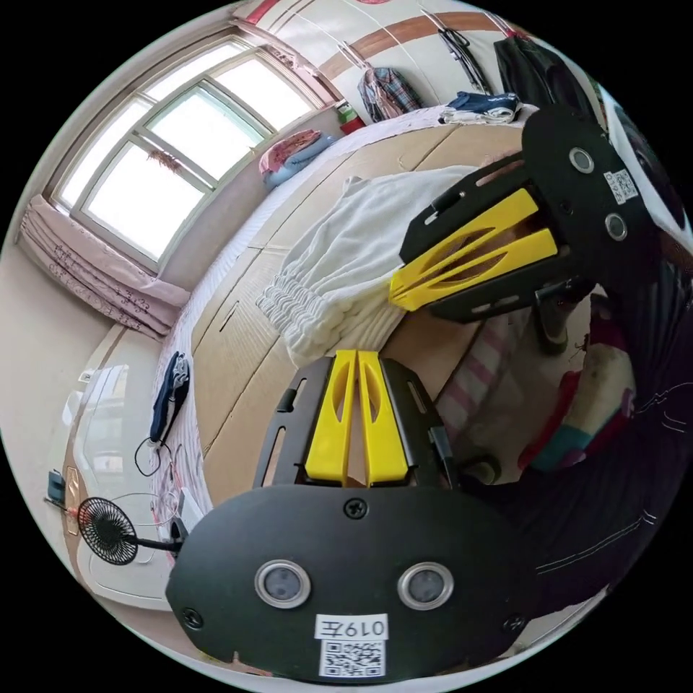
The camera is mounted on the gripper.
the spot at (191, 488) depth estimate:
45.6 centimeters
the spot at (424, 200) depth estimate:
26.4 centimeters
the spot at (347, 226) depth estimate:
35.9 centimeters
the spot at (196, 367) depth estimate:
72.1 centimeters
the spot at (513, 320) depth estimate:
23.9 centimeters
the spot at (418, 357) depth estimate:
25.5 centimeters
